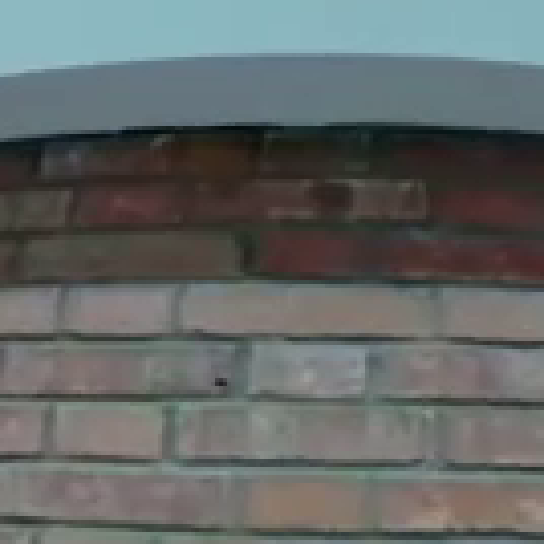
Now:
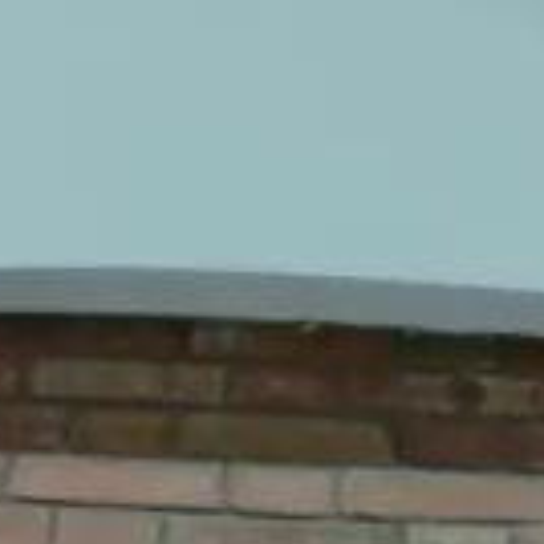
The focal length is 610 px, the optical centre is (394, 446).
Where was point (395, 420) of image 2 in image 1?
[247, 229]
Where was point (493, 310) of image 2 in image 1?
[335, 86]
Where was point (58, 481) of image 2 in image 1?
out of view
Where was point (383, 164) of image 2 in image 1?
out of view
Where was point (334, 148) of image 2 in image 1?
out of view
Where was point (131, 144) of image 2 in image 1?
out of view
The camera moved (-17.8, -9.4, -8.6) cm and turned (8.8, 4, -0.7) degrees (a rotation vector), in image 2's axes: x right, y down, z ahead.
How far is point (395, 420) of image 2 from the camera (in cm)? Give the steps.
Same point in image 1: (247, 229)
Lens distortion: too large to triangulate
Estimated depth ≈ 65.1 cm
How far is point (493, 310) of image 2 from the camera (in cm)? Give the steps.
Same point in image 1: (335, 86)
Lens distortion: too large to triangulate
Estimated depth ≈ 59.1 cm
